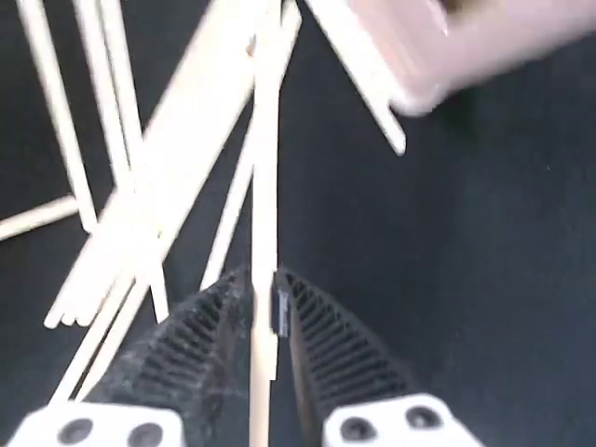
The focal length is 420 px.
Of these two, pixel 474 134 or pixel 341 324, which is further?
pixel 474 134

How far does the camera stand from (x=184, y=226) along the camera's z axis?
193 mm

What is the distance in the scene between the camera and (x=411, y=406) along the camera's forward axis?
78 mm

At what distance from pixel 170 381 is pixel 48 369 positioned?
0.129m

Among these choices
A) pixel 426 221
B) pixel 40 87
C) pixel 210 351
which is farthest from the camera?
pixel 426 221

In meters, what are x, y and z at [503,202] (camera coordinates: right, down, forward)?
(0.118, -0.008, 0.239)

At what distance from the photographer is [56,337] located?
0.183 m

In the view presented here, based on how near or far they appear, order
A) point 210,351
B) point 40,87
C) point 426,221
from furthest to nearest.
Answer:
point 426,221, point 40,87, point 210,351

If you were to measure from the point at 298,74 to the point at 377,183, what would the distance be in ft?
0.221

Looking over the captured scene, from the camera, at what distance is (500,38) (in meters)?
0.143

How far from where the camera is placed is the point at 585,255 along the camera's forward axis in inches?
10.13

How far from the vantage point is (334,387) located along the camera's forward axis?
87 millimetres

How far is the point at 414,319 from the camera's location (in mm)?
226

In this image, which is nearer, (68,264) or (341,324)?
(341,324)

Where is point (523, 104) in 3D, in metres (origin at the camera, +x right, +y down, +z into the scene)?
(0.131, -0.064, 0.242)

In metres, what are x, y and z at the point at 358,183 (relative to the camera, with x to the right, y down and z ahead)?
(0.033, -0.017, 0.215)

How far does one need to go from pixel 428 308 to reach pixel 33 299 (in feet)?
0.623

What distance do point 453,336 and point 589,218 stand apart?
116mm

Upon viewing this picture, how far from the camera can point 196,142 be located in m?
0.193

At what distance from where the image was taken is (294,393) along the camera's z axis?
207 mm

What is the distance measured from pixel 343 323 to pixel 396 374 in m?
0.020

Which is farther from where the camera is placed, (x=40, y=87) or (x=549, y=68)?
(x=549, y=68)

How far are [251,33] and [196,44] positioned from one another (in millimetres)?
26
